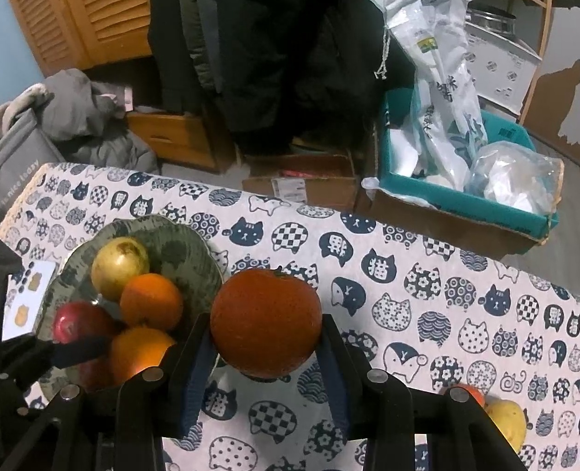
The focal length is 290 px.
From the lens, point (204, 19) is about 14.5 in away.
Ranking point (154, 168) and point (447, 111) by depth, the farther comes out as point (154, 168).
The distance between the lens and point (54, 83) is 20.5 in.
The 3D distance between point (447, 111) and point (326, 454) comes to 18.8 in.
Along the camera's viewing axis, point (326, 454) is 7.6 in out.
